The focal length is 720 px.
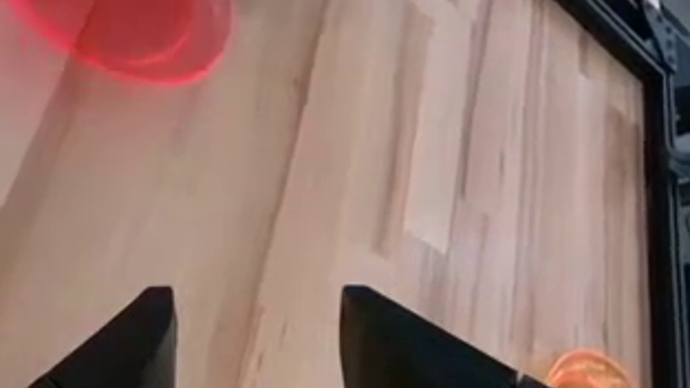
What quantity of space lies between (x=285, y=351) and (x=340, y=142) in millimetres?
137

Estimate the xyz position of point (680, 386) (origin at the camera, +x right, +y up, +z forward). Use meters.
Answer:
(0.259, -0.153, 0.625)

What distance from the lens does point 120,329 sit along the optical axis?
8.4cm

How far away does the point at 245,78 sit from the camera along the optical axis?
1.322ft

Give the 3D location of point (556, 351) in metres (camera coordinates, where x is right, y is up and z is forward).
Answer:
(0.147, -0.113, 0.550)

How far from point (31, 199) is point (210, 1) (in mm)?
165

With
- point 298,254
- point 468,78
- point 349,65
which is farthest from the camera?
point 468,78

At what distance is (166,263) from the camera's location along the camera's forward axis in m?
0.337

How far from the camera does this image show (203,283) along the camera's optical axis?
0.350m

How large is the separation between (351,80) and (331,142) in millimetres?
51

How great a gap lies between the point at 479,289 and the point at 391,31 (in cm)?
18.6

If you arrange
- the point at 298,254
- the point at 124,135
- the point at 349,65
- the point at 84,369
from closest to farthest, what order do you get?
1. the point at 84,369
2. the point at 124,135
3. the point at 298,254
4. the point at 349,65

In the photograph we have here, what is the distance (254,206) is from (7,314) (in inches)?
5.83

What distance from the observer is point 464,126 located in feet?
1.779

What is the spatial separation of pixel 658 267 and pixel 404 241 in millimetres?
315

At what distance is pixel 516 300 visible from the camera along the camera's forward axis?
0.532 meters

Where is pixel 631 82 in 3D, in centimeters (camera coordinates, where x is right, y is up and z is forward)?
(27.3, 10.9, 76.1)

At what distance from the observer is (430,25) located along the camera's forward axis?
54.7 centimetres

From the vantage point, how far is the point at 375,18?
503 millimetres

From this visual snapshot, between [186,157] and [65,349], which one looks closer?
[65,349]

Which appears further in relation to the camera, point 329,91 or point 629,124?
point 629,124

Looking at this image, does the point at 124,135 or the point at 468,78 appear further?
the point at 468,78

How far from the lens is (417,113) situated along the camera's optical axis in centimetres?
50.6
